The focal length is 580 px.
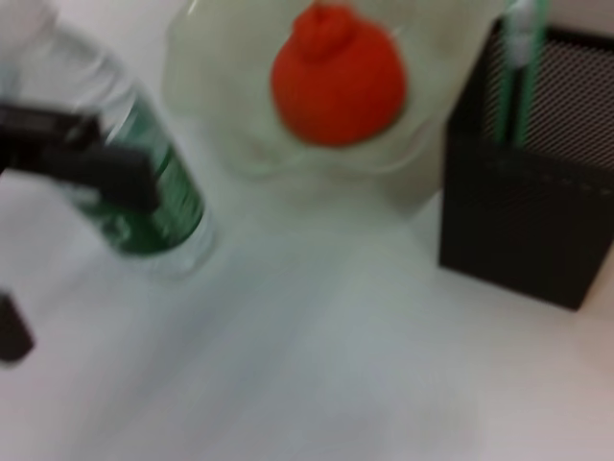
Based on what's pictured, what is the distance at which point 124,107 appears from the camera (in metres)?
0.245

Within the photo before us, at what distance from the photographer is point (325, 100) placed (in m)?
0.339

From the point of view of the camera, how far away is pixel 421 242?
0.321 meters

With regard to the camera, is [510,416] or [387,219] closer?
[510,416]

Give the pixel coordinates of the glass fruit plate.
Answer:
(215,105)

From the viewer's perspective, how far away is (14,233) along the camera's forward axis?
369 mm

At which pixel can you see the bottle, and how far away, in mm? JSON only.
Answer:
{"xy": [177, 206], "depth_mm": 296}

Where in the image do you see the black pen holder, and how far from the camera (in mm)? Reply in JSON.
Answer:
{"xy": [538, 221], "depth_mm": 244}

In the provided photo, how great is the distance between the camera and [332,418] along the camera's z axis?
274 millimetres

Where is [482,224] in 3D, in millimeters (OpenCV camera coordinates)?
(76, -3, 263)

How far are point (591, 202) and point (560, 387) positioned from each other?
0.094 metres

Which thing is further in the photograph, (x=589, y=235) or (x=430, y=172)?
(x=430, y=172)

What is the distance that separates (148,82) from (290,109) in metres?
0.143

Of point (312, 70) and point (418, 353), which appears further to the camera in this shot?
point (312, 70)

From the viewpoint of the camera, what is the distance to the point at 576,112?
0.893 feet

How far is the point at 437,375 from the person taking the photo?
27.9 centimetres

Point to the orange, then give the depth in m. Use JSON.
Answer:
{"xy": [335, 78], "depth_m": 0.335}

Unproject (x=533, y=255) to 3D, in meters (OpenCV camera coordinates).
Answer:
(0.100, 0.011, 0.265)

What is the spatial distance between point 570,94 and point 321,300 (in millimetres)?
156

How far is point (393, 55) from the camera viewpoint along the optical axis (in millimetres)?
346
